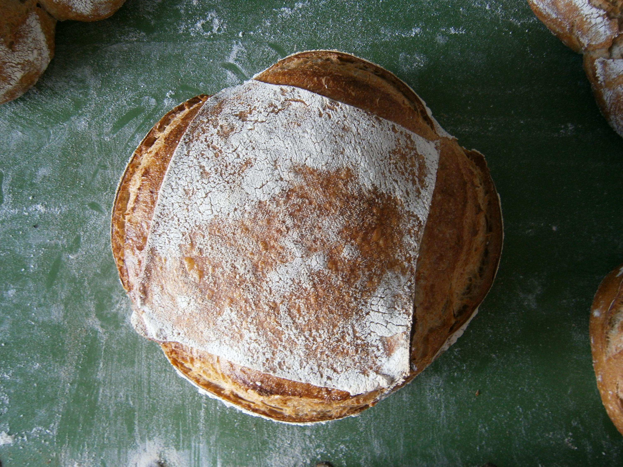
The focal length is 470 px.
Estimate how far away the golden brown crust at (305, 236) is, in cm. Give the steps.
Endpoints: (110, 236), (503, 236)
Physical size: about 29.0 cm
Size in pixels = 503 - 110 = 393 px
Depth = focal length * physical size / size in pixels = 470 * 29.0 / 393 = 34.7 cm
